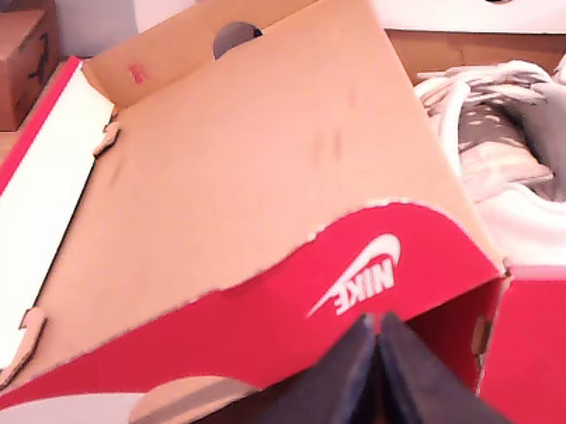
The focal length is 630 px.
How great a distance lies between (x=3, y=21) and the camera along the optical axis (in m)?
0.518

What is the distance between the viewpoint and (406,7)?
463 mm

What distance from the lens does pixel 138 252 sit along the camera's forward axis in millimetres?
309

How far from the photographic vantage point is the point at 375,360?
0.114m

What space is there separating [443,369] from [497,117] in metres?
0.300

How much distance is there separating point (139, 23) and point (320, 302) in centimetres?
50.9

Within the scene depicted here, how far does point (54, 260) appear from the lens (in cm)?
34.8

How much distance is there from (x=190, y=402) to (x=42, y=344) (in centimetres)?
12.6

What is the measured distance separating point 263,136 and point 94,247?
0.102 meters

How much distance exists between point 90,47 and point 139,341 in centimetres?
50.7

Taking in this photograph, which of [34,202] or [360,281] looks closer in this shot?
[360,281]

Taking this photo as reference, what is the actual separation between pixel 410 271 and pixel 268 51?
301 millimetres

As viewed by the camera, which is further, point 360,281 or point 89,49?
point 89,49

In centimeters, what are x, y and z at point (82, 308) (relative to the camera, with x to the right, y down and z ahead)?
(-8.8, 4.2, 29.6)

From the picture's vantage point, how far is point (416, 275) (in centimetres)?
16.5

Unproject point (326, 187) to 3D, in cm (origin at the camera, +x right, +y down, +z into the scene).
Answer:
(1.8, -1.0, 25.8)

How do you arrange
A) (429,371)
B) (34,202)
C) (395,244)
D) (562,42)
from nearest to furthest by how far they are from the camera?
(429,371) → (395,244) → (34,202) → (562,42)

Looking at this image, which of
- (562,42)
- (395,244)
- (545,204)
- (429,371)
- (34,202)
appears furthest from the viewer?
(562,42)

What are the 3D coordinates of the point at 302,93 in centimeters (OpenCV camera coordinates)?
(1.1, -6.4, 34.4)

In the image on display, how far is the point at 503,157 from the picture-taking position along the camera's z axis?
34.9 centimetres

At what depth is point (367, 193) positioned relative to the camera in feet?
0.785

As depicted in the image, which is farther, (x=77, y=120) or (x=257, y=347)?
(x=77, y=120)

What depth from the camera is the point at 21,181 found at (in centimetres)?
35.0
